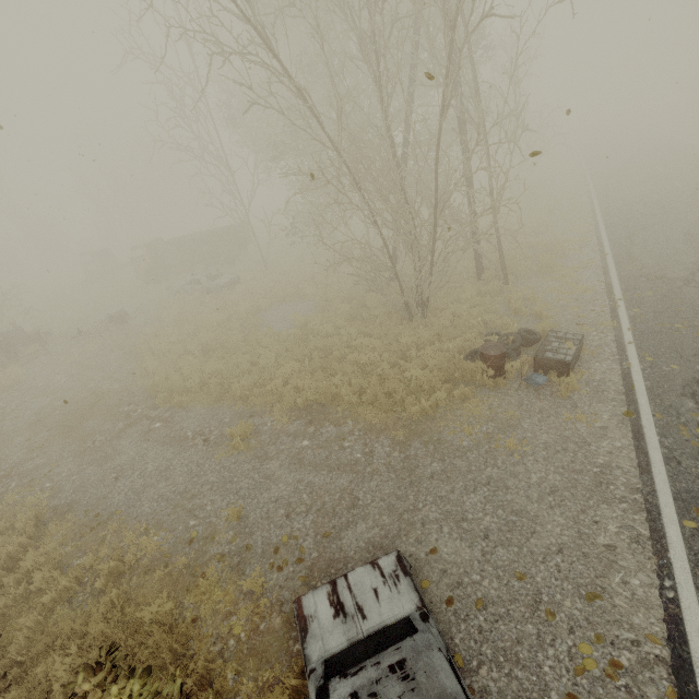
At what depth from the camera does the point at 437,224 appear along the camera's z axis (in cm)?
973

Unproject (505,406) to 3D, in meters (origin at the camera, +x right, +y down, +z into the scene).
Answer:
(3.46, 1.28, 7.77)

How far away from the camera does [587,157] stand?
103ft

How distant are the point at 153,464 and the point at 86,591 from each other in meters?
2.94

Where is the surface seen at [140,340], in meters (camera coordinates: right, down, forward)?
(-9.54, -0.42, 15.94)

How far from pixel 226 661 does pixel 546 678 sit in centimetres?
417

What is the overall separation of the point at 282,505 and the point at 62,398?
445 inches

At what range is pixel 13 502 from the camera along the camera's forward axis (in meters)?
8.73

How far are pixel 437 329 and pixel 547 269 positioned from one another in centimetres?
545

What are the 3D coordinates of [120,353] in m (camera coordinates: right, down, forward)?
(-10.30, 0.17, 15.73)

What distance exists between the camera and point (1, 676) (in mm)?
4980

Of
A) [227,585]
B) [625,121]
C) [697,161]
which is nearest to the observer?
[227,585]

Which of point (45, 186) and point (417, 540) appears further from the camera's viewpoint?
point (45, 186)

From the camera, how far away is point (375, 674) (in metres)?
3.46

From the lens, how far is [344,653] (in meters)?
4.03

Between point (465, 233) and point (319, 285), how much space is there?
8287mm

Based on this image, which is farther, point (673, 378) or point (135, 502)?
point (135, 502)

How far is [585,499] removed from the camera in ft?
18.6

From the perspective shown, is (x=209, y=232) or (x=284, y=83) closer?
(x=284, y=83)

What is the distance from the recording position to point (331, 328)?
12.5 metres

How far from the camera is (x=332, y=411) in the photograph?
9.20 metres

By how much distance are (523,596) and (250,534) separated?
4623 mm

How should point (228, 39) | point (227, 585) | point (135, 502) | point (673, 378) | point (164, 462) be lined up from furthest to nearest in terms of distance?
1. point (228, 39)
2. point (164, 462)
3. point (135, 502)
4. point (673, 378)
5. point (227, 585)
